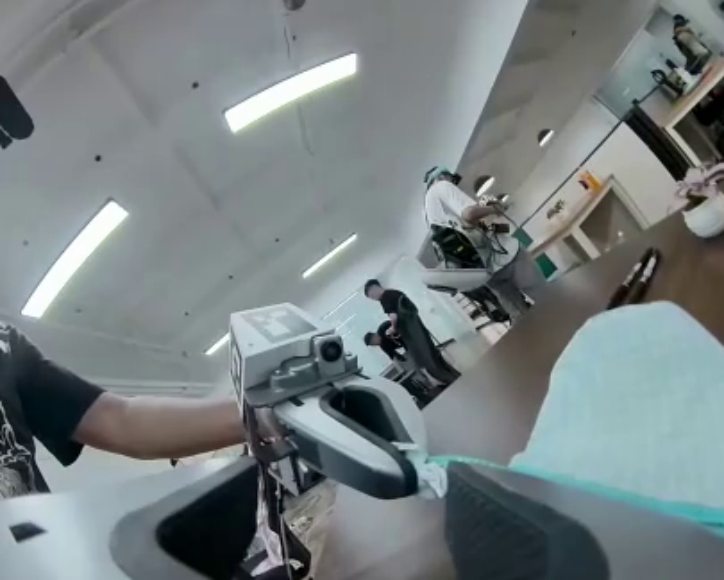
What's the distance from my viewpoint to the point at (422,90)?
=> 300 centimeters
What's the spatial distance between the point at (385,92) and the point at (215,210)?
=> 282 centimeters
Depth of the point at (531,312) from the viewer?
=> 63 centimeters
